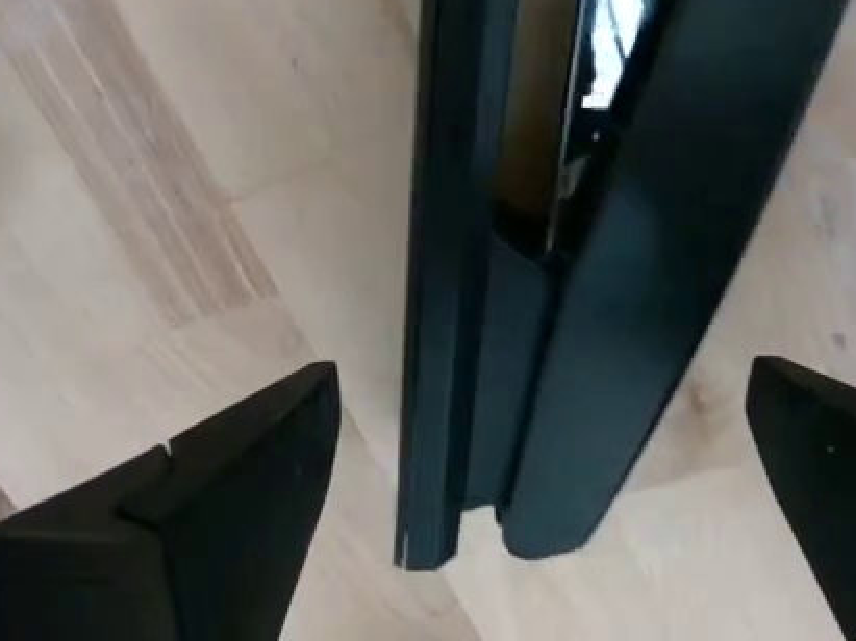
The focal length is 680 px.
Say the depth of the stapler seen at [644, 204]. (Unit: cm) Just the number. 9.7
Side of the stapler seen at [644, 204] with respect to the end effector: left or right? right
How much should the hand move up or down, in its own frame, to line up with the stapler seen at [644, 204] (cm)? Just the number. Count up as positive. 3.0
